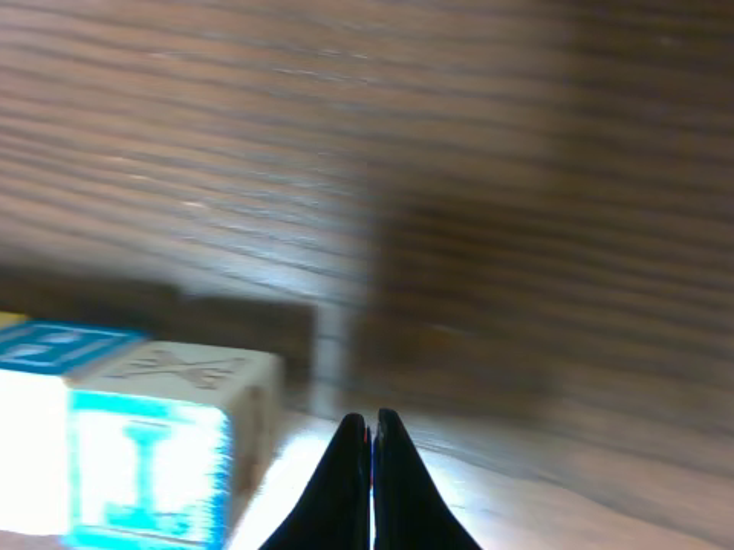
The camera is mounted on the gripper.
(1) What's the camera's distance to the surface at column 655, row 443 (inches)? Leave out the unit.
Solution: 4.1
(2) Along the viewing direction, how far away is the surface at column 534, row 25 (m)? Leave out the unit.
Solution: 0.095
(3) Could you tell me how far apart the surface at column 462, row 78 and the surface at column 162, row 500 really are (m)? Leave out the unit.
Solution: 0.095
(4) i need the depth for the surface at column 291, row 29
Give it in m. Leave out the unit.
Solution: 0.100
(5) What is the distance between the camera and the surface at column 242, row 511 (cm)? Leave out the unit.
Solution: 9.2
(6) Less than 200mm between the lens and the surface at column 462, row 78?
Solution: Yes
